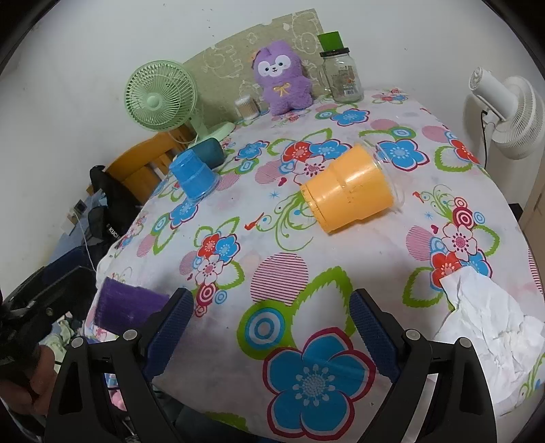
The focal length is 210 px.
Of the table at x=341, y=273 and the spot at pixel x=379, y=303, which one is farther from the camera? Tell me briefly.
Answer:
The table at x=341, y=273, it's more distant.
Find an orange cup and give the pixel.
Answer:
x=351, y=187
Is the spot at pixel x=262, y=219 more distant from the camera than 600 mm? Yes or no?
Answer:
no
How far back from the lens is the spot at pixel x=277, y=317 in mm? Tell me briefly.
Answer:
The depth is 174 mm.
